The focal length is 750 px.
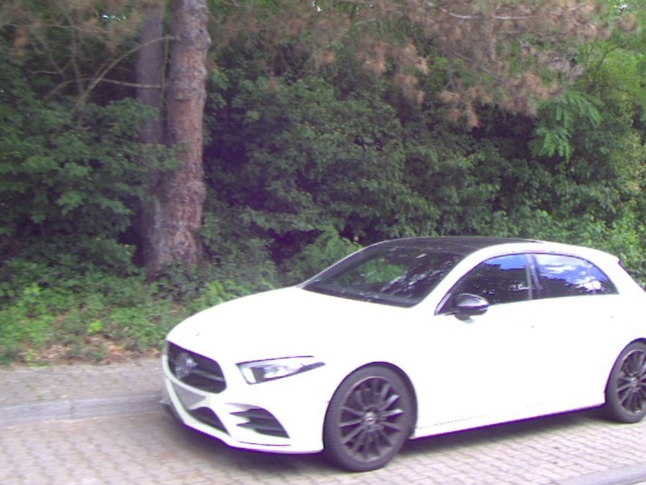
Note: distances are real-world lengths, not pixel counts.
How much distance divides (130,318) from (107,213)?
228cm

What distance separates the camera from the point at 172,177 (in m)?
9.09

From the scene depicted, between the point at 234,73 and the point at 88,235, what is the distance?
9.91ft

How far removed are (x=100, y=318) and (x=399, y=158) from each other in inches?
232

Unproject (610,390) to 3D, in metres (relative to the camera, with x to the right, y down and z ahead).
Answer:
(2.34, 1.16, 6.21)

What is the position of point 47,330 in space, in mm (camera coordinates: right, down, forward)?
(-2687, 819, 7138)

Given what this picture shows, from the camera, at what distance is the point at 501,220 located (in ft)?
39.3

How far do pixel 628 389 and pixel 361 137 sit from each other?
19.5ft

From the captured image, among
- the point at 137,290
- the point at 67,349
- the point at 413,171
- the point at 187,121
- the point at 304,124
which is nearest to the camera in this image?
the point at 67,349

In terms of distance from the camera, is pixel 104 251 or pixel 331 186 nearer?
pixel 104 251

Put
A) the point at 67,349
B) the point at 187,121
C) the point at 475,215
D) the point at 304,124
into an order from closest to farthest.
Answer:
the point at 67,349 < the point at 187,121 < the point at 304,124 < the point at 475,215

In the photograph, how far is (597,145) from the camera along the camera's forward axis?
11.9 m

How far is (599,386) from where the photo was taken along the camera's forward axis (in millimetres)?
6050

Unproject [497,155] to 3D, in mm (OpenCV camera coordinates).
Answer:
(2771, -1329, 12056)

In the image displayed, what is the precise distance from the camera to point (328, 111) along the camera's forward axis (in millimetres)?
10710

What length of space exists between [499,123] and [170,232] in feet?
24.2

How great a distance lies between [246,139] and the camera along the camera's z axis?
33.6 feet

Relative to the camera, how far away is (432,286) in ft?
16.9

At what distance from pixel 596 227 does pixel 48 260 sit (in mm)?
9251

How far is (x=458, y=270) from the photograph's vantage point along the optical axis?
17.2ft

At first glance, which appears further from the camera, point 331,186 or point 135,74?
point 331,186

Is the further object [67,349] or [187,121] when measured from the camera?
[187,121]

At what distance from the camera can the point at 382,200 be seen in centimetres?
1065
